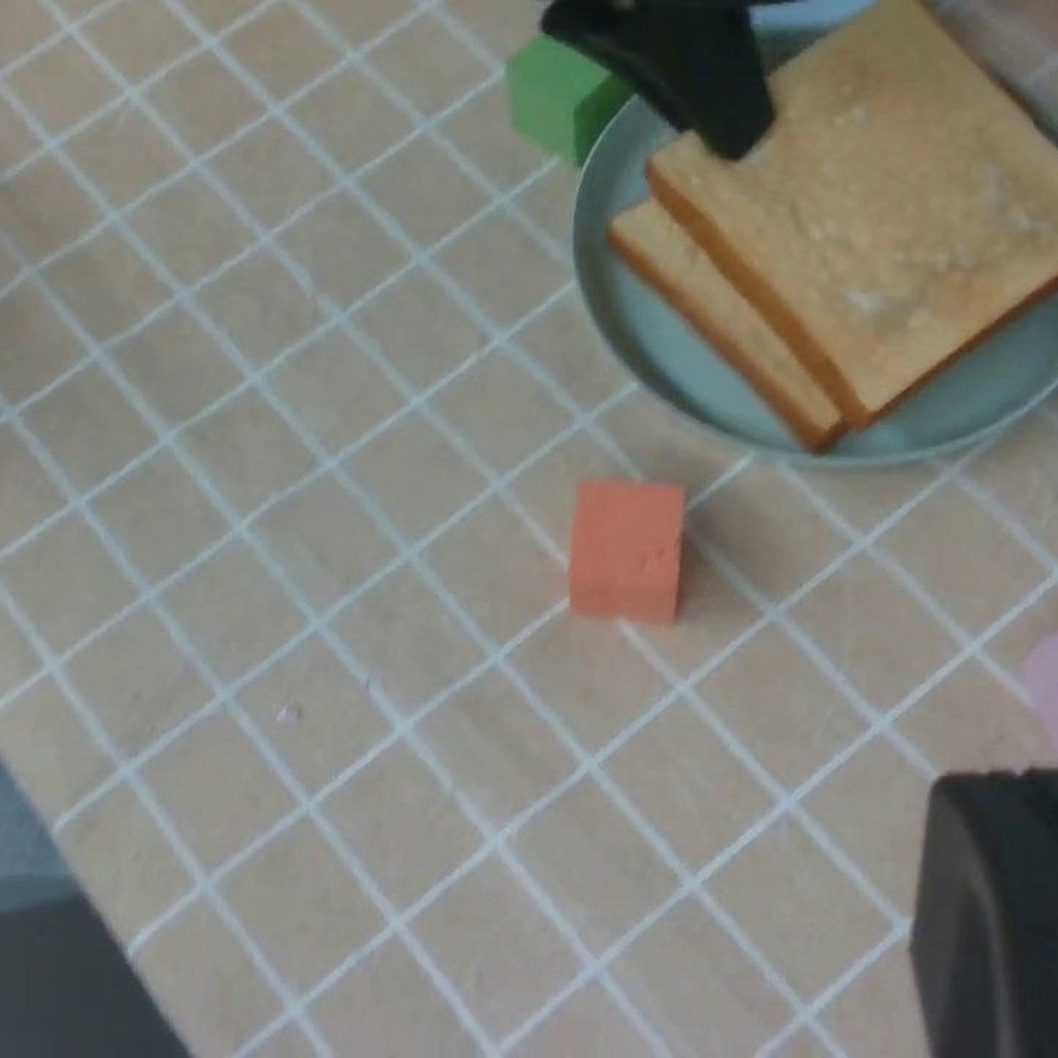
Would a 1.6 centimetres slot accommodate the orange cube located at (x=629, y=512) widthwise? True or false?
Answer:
False
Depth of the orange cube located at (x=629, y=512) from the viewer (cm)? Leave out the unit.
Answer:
42.2
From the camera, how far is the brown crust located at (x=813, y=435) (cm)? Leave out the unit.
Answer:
44.7
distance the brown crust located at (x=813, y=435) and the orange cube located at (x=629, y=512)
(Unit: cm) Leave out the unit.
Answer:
7.3
